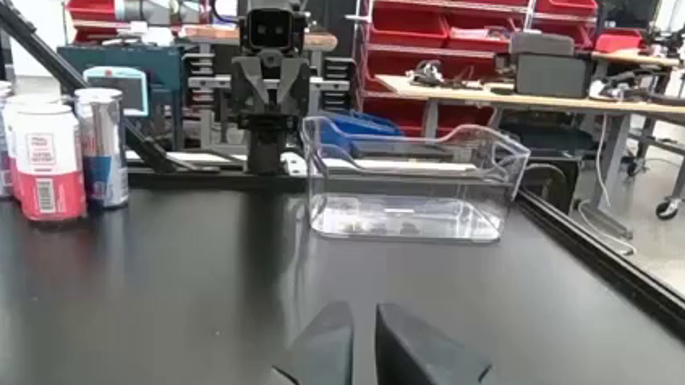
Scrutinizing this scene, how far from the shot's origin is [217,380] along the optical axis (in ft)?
1.116

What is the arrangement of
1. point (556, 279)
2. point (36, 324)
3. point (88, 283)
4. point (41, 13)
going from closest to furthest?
point (36, 324) < point (88, 283) < point (556, 279) < point (41, 13)

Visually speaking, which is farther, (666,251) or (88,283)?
(666,251)

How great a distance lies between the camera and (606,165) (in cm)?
272.8

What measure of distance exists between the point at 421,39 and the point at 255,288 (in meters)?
2.803

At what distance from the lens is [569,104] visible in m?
2.300

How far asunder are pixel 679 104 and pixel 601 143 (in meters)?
0.404

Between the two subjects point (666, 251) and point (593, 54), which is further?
point (593, 54)

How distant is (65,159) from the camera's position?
54.2 centimetres

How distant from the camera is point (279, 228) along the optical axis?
61.4 cm

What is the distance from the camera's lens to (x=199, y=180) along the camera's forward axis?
2.402 feet

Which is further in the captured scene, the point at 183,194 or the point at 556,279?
the point at 183,194

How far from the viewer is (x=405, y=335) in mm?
87

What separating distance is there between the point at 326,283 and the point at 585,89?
2265 mm

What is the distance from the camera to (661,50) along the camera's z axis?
2956 millimetres

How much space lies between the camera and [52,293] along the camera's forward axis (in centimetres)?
42.6

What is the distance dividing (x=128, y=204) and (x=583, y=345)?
1.733 feet

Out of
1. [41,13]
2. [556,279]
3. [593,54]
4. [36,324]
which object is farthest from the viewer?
[41,13]

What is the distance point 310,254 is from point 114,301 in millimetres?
204

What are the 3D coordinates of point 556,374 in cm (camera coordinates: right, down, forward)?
(15.7, 13.4, 38.5)

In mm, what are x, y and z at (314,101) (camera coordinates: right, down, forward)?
(-32, -102, 599)

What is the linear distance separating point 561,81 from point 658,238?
0.871 m

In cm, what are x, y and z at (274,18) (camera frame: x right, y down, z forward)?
(-7.1, -17.7, 54.7)
